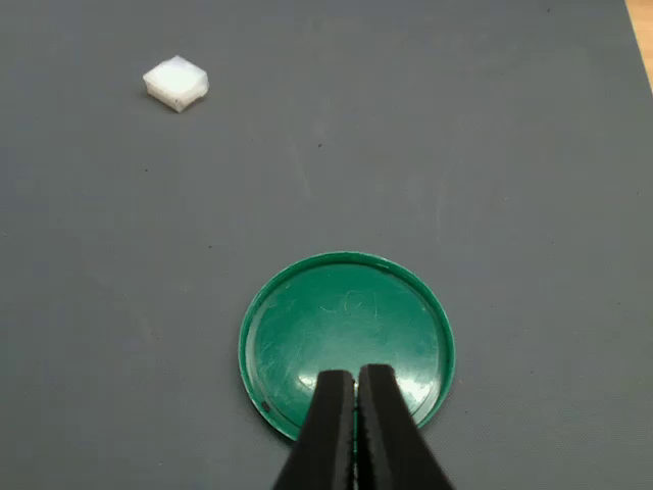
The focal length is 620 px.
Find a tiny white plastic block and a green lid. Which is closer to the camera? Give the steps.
Tiny white plastic block: at (178, 82), depth ≈ 33.2 cm
Green lid: at (341, 310), depth ≈ 26.6 cm
Compare the depths: 26.6 < 33.2
Closer to the camera: green lid
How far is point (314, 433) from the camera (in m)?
0.14
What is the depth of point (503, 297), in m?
0.27
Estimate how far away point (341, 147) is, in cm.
31.9
